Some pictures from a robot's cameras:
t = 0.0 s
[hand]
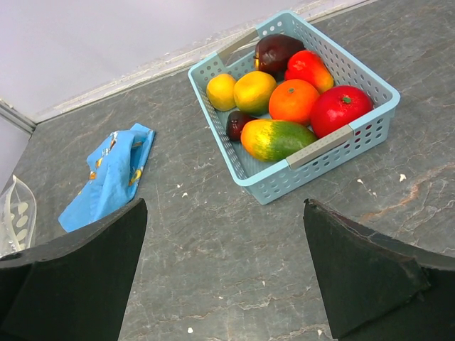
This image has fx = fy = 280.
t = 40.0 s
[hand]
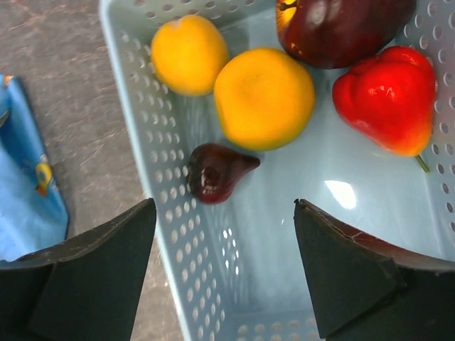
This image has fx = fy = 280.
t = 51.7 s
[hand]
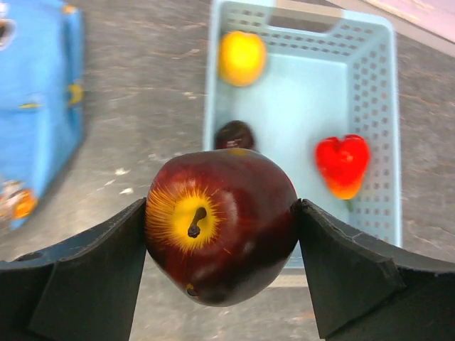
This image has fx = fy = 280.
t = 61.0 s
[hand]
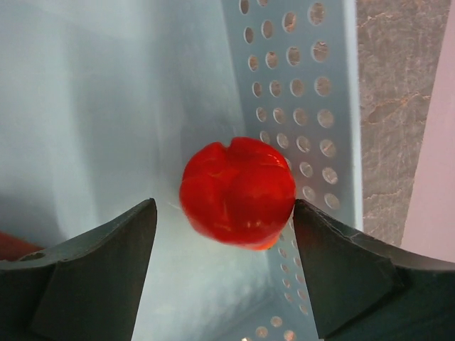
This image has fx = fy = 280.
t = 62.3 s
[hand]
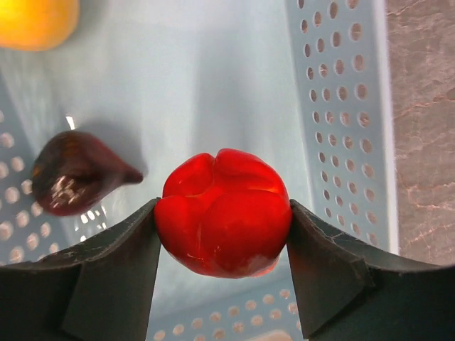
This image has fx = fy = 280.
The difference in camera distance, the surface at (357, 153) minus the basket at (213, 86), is -36 millimeters.
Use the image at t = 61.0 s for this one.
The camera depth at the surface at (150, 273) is 179 millimeters.
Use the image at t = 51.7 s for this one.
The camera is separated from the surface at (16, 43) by 285 millimeters.
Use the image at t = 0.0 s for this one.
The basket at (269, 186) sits 353 millimeters from the camera.
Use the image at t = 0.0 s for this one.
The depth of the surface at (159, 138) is 573 millimeters.
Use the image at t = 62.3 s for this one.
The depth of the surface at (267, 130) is 210 millimeters.
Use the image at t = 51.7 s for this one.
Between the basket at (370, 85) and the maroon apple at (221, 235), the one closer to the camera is the maroon apple.
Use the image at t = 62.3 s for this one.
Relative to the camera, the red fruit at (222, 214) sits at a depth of 106 millimeters.
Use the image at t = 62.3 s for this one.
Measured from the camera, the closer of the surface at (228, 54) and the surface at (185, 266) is the surface at (185, 266).
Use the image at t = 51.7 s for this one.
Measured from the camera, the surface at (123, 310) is 105 millimeters away.
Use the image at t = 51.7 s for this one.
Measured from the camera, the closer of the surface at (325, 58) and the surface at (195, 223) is the surface at (195, 223).
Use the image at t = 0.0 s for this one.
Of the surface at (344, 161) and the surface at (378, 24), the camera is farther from the surface at (378, 24).
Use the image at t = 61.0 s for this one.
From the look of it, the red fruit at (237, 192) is 136 millimeters from the camera.
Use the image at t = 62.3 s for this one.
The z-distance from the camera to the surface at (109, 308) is 78 millimeters.
